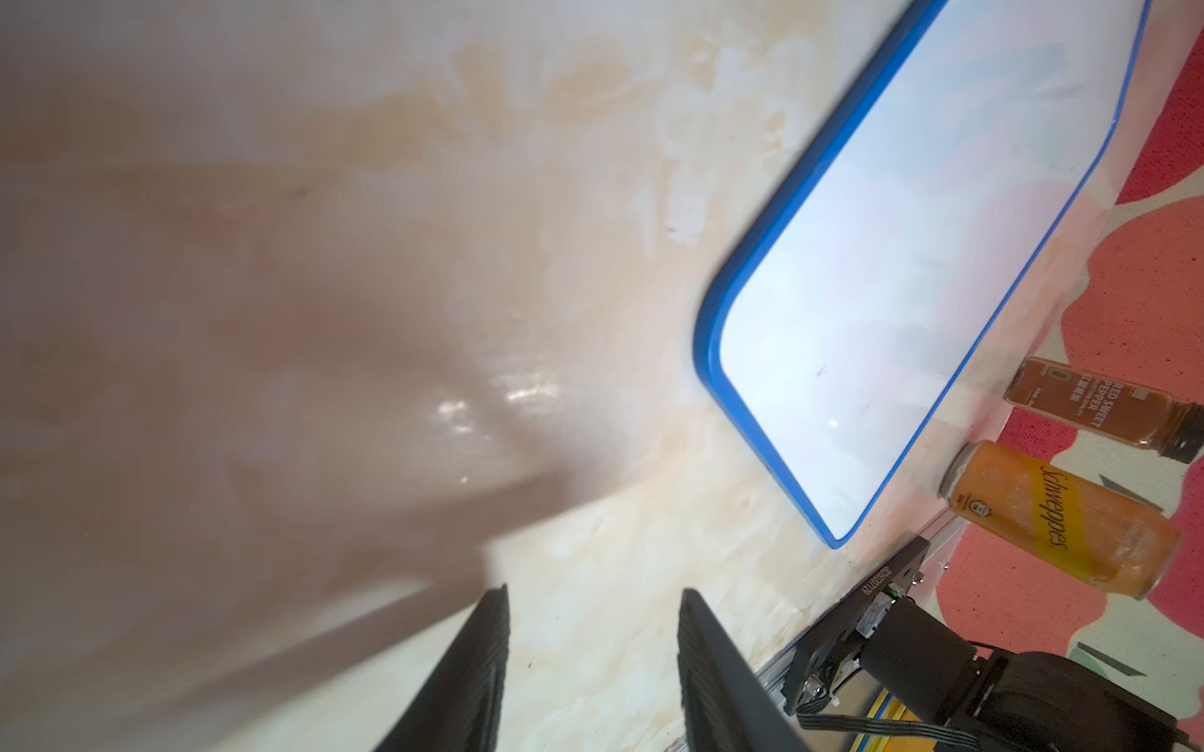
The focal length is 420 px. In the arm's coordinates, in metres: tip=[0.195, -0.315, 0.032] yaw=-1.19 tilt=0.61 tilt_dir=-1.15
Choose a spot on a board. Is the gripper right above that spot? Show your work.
Board: pixel (913, 261)
Where the gripper would land: (560, 556)
Offset right in the image ~ 0.146 m
Offset up in the image ~ 0.053 m
Image right, in the arm's axes = (cos(yaw), sin(yaw)) = (cos(-1.19), sin(-1.19)) = (0.372, -0.928)
Image up, in the arm's axes = (-sin(yaw), cos(yaw)) = (0.928, 0.372)
Move = offset right * image right + offset up * image up = 0.146 * (0.372, -0.928) + 0.053 * (0.928, 0.372) = (0.103, -0.116) m
New position = tip + move = (0.195, -0.315) + (0.103, -0.116) = (0.298, -0.431) m
Distance to move = sqrt(0.103**2 + (-0.116)**2) = 0.155 m
Lined up (within 0.02 m)? 0.155 >= 0.02, so no
